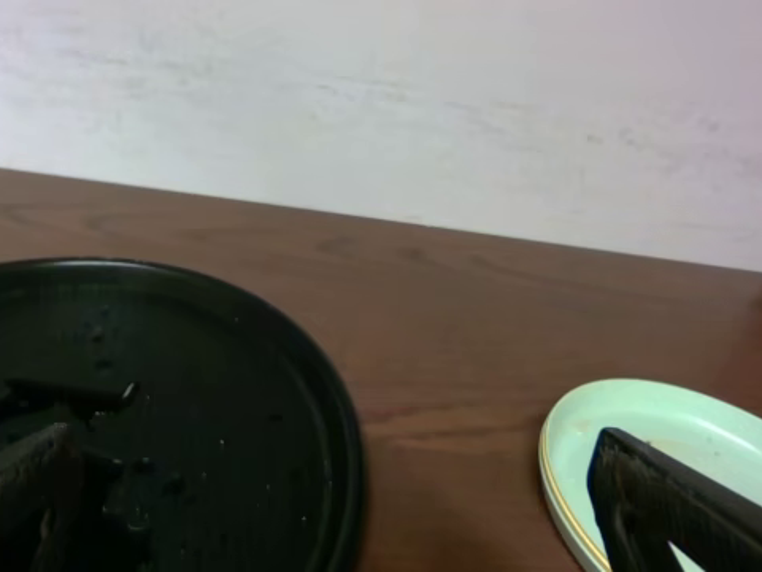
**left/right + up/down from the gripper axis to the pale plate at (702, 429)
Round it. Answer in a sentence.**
Move the gripper 25 centimeters to the right and 16 centimeters down.

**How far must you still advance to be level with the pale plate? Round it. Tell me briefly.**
20 centimeters.

